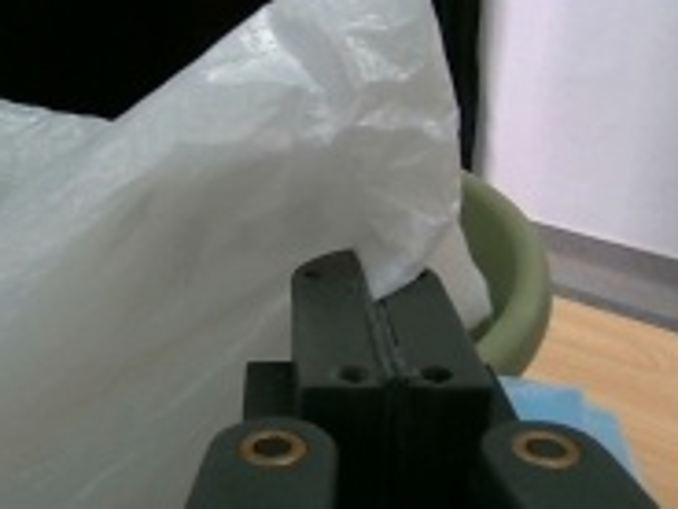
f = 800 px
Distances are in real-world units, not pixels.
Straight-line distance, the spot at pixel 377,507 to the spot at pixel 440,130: 6.5 cm.
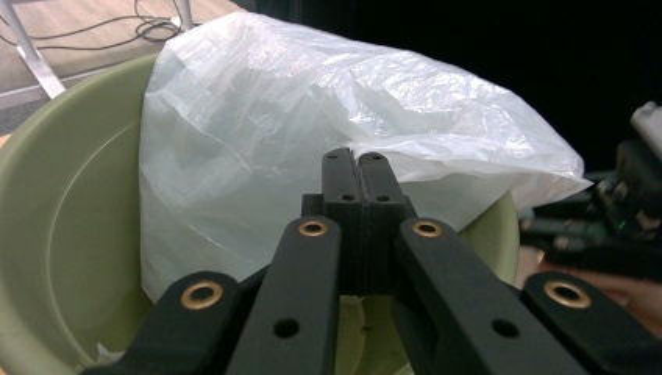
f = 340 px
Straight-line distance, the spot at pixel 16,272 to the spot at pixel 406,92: 16.6 cm.
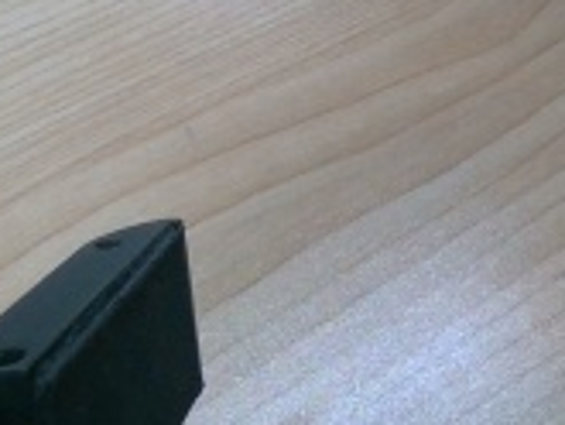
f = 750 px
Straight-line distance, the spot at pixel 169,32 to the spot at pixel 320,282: 7.6 cm.
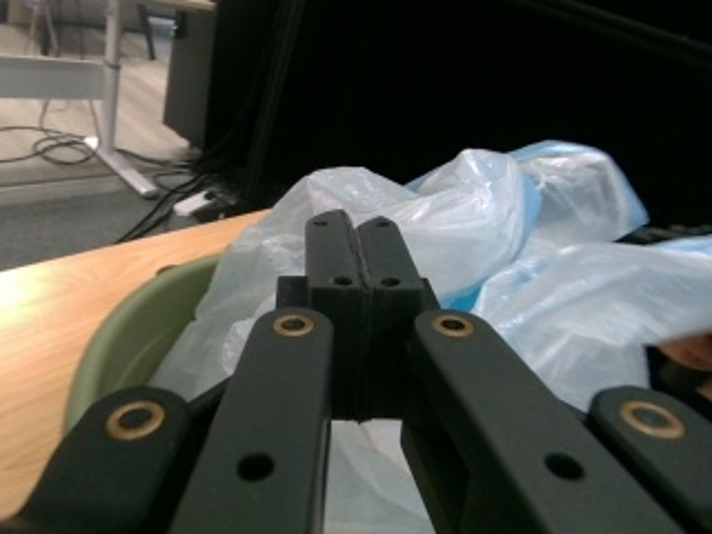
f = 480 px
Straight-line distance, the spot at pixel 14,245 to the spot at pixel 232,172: 83.0 cm.
